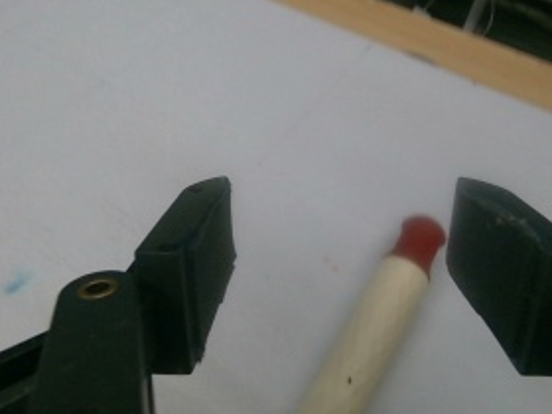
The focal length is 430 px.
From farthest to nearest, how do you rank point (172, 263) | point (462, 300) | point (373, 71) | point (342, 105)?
point (373, 71), point (342, 105), point (462, 300), point (172, 263)

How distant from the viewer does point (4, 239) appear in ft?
0.677

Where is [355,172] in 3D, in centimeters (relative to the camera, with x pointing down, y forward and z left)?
(-2.0, 23.9, -4.5)

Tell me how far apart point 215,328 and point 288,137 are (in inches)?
4.73

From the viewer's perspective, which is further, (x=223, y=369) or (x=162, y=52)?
(x=162, y=52)

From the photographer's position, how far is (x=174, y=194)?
22.5 cm

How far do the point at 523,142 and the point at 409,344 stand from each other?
0.527 feet

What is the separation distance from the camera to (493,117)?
10.73 inches

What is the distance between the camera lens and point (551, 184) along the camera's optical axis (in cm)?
23.9

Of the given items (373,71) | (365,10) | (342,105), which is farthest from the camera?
(365,10)

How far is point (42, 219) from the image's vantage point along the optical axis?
8.40 inches

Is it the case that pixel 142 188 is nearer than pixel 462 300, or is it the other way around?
pixel 462 300

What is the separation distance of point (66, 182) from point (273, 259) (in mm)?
115

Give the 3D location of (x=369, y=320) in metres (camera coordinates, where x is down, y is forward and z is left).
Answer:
(0.048, 0.180, -0.040)

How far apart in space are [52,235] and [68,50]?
0.151 meters

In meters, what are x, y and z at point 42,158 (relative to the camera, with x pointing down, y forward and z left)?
(-0.026, 0.236, 0.124)

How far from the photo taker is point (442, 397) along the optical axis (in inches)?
6.67

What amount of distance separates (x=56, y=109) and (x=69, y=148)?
3.5cm

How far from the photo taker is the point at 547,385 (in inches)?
6.81

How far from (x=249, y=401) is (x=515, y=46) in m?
1.700

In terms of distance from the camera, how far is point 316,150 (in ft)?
0.813

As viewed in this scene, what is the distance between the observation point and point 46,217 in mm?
214
